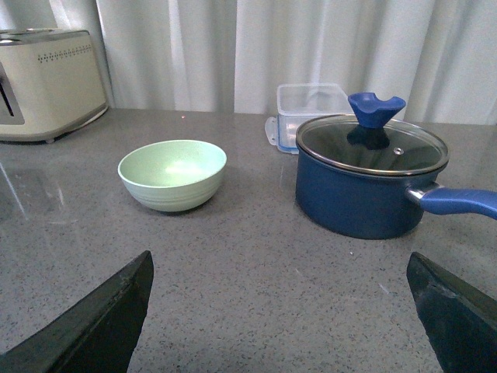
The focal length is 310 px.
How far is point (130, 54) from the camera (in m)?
0.705
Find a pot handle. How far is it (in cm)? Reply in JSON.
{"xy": [437, 200], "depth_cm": 27.7}
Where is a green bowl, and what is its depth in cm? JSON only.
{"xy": [173, 175], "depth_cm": 44.3}
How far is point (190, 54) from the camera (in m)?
0.692
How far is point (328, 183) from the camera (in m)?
0.328
